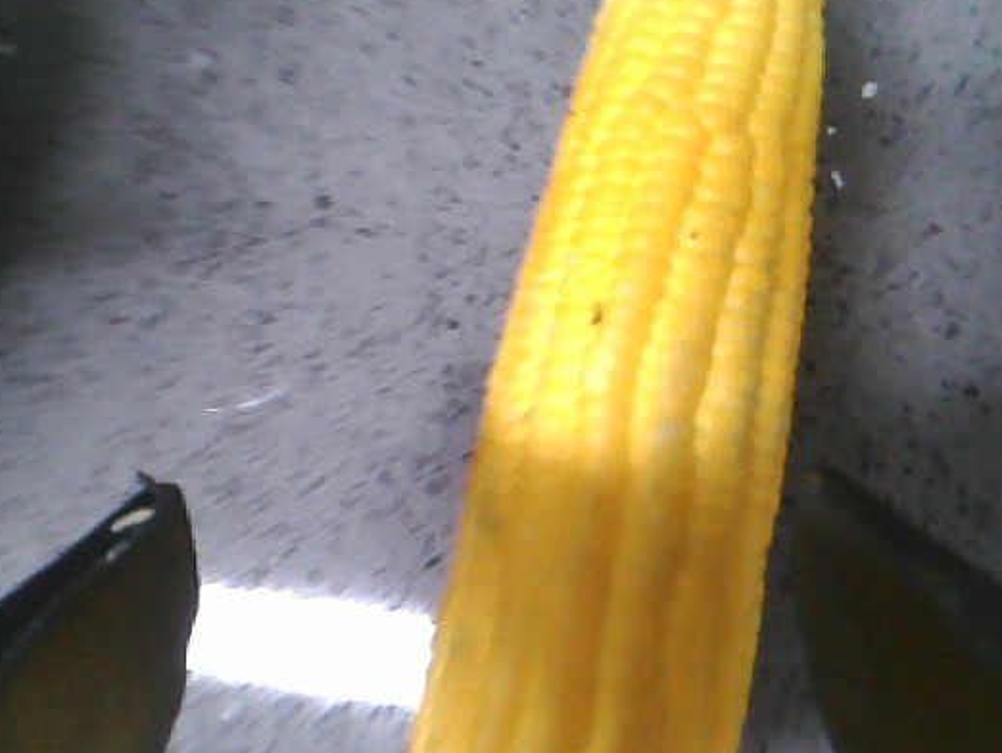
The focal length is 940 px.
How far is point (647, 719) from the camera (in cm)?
13.1
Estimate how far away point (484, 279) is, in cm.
20.0
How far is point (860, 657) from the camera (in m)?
0.10
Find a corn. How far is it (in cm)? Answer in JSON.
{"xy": [599, 615], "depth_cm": 13.4}
